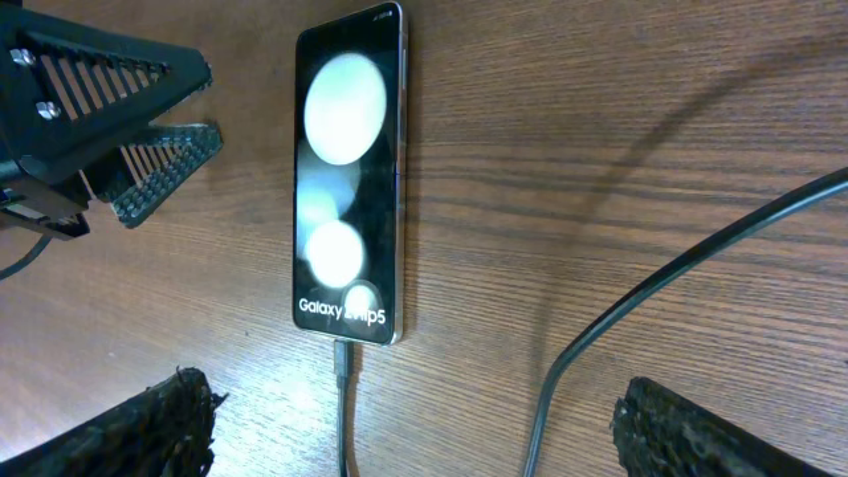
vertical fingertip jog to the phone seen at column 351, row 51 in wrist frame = up 0.07 m
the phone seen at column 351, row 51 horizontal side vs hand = left
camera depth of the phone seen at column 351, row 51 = 0.22 m
